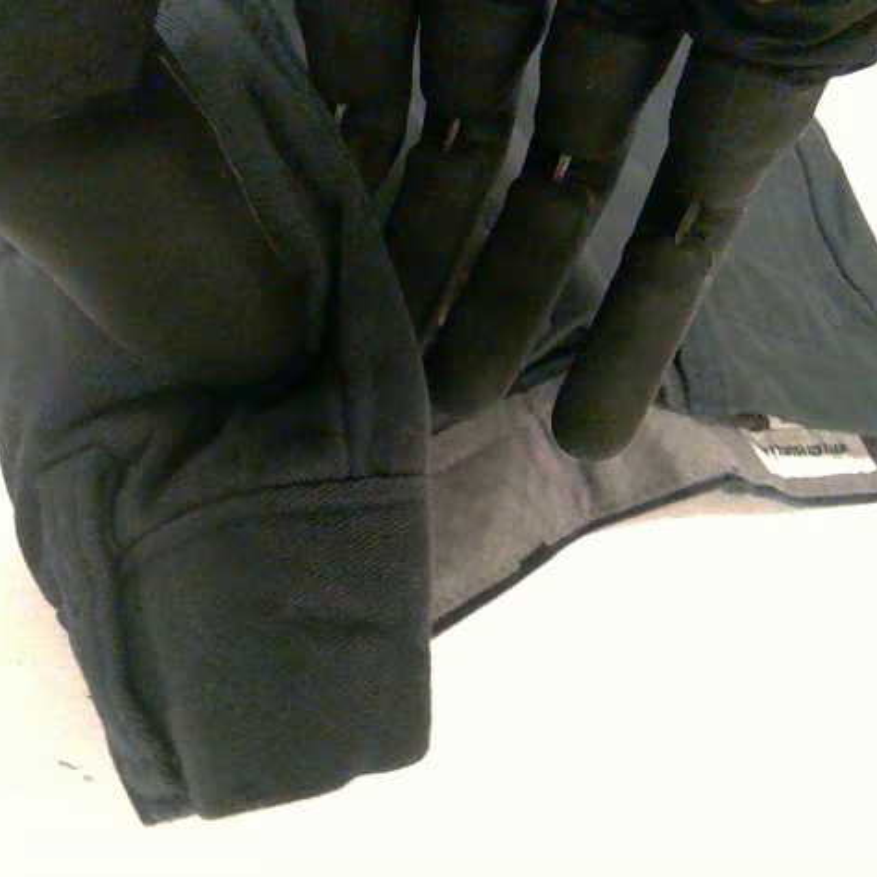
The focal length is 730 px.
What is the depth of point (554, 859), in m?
0.162
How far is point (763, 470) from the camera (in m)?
0.225
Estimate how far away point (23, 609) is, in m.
0.149
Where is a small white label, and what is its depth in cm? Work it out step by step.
Location: (796, 452)
Edges: (805, 478), (815, 431)
Apparent size = √((815 − 805)² + (478 − 431)²) = 48 px
Actual size ≈ 1.6 cm
Depth = focal length × actual size ÷ apparent size = 730 × 1.6 ÷ 48 = 24.3 cm
